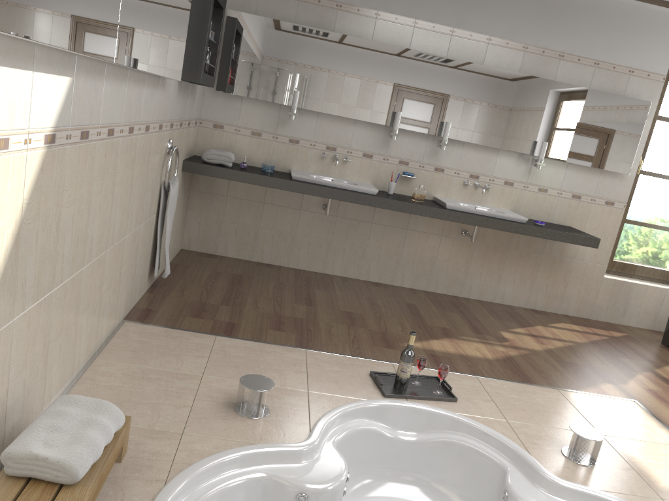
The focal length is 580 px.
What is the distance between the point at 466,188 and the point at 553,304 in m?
1.33

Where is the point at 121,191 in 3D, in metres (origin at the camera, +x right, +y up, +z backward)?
(-0.98, 0.27, -2.67)

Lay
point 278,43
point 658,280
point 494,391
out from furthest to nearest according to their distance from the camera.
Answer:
1. point 658,280
2. point 278,43
3. point 494,391

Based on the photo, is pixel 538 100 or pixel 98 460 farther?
pixel 538 100

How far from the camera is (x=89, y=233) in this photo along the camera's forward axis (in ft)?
7.57

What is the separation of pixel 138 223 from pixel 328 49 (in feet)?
7.06

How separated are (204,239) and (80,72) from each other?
9.57 ft

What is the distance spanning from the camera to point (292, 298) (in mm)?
4080

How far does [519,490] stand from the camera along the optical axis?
2.38 m

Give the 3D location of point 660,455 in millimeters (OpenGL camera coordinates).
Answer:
(1587, -1001, -2822)

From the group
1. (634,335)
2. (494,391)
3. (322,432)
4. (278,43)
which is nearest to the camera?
(322,432)

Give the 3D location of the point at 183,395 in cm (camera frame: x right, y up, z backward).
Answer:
(-65, -62, -249)

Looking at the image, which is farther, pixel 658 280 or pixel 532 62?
pixel 658 280

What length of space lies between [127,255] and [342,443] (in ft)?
4.74

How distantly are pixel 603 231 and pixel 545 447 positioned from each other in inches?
114

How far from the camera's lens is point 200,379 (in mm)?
2661

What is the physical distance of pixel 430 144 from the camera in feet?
15.5

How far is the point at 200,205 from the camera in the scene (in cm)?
470

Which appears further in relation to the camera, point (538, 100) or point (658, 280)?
point (658, 280)

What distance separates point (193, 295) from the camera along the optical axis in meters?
3.73

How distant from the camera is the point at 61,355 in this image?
2.22 meters

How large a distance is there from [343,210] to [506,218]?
1.30 meters

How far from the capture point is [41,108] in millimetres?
1663
